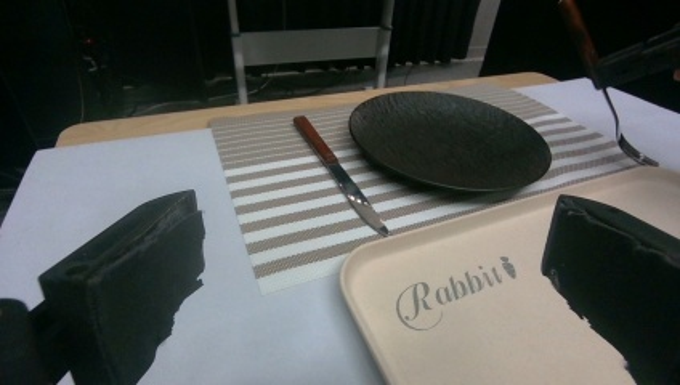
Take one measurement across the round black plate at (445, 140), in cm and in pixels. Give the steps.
True size ≈ 20.2 cm
Opposite edges: (349, 121), (551, 161)
Apparent size = √((551 − 349)² + (161 − 121)²) = 206 px
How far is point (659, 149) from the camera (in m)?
0.416
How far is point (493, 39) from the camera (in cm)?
147.7
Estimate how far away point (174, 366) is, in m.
0.188
